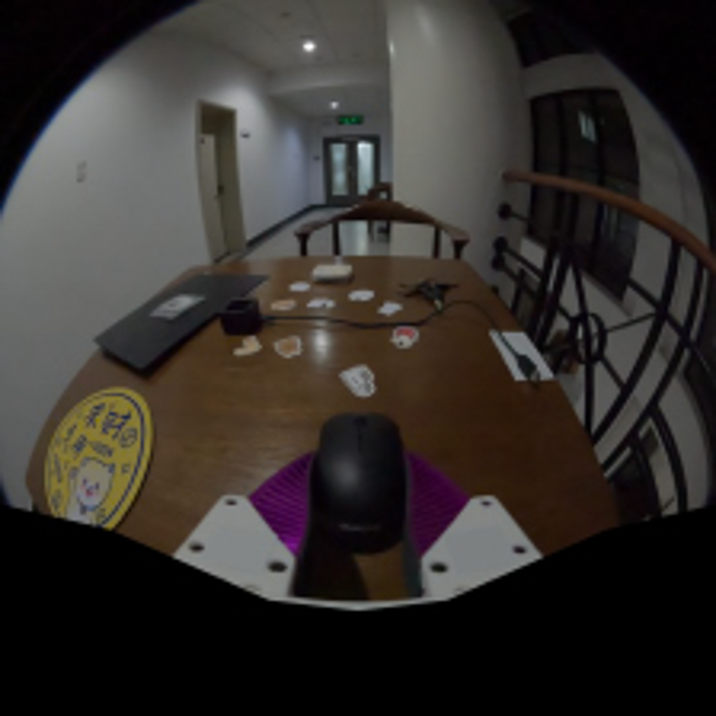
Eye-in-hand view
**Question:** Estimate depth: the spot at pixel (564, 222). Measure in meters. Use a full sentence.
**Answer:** Measured from the camera, the spot at pixel (564, 222) is 0.720 m away.

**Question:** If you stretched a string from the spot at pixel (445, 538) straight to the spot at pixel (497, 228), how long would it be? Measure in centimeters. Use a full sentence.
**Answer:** Measured in 3D, the distance from the spot at pixel (445, 538) to the spot at pixel (497, 228) is 152.9 cm.

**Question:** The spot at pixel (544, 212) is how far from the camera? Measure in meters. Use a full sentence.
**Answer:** The spot at pixel (544, 212) has a depth from the camera of 3.389 m.

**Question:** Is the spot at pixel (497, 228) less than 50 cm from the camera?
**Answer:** no

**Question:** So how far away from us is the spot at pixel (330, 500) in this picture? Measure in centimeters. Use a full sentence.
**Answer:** In camera coordinates, the spot at pixel (330, 500) has a depth of 12.4 cm.

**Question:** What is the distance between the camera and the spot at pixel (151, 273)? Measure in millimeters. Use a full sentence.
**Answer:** The spot at pixel (151, 273) is at a depth of 1719 mm.

